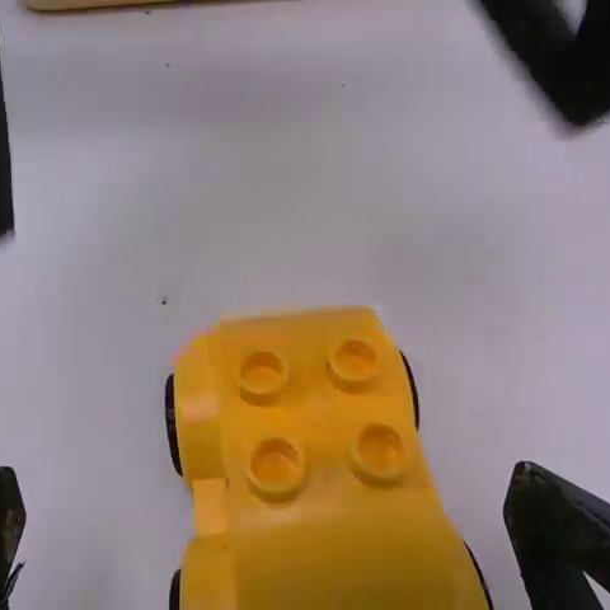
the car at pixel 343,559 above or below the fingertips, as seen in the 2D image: Below.
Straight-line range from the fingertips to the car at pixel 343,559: 2.5 cm.
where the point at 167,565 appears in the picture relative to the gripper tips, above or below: Below.
